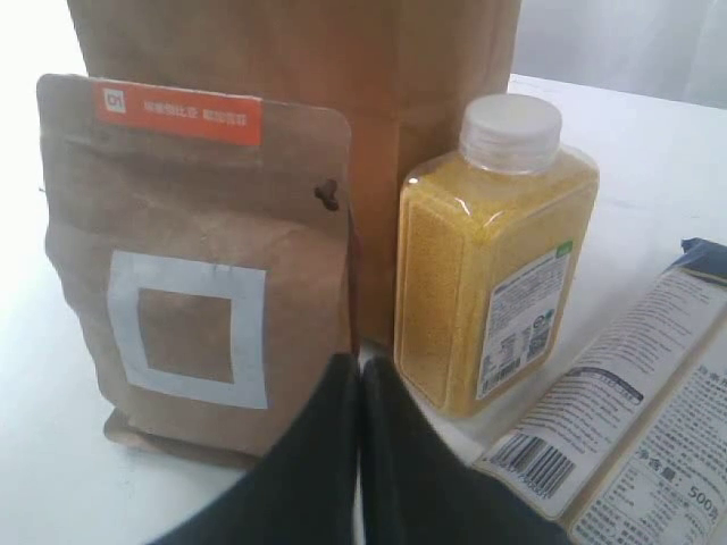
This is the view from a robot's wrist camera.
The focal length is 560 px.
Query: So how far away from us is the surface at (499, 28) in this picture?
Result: I'd estimate 0.309m.
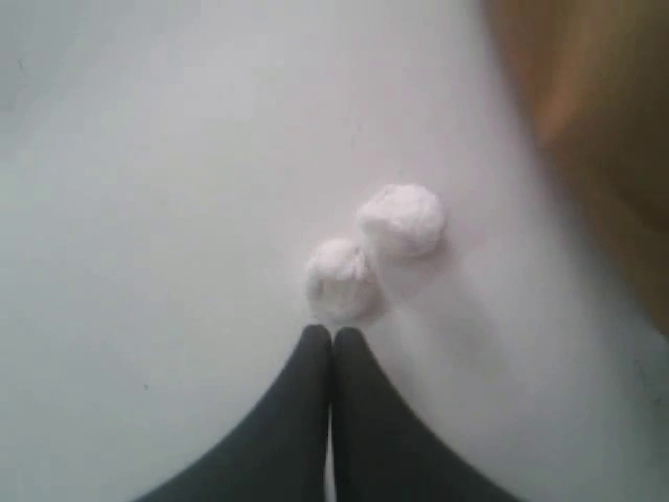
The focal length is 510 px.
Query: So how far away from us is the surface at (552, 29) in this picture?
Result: I'd estimate 0.117m.
